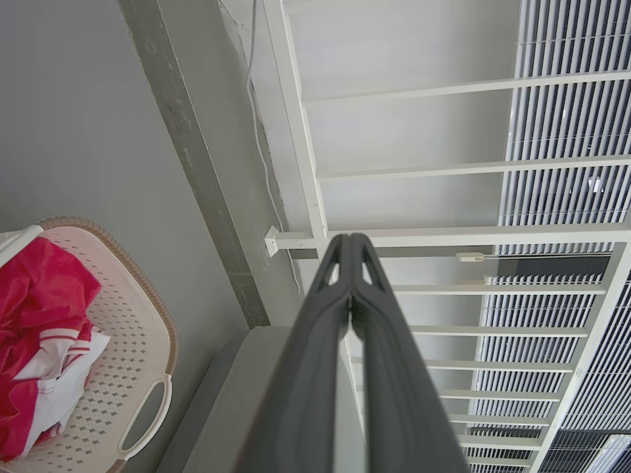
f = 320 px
Question: Who's closer to the camera, the point at [532, 410] or the laundry basket located at [135, 341]?
Answer: the laundry basket located at [135, 341]

Question: Tell me if the point at [535, 153] is farther away than the point at [514, 305].
Answer: no

Question: Find the distance between the point at [621, 202] and the camera.
Answer: 758 millimetres

Question: i need the depth for the point at [442, 286]
Answer: 987 millimetres

Question: Quick one: depth of the point at [275, 226]?
Answer: 1027 millimetres

Question: distance camera the point at [494, 336]
Answer: 1034 millimetres

Question: Based on this photo, what's the distance between the point at [275, 226] and the laundry basket located at [135, 341]?
Answer: 589 millimetres

Question: What's the 3D distance the point at [514, 305] to the point at [442, 286]?
Answer: 257 millimetres

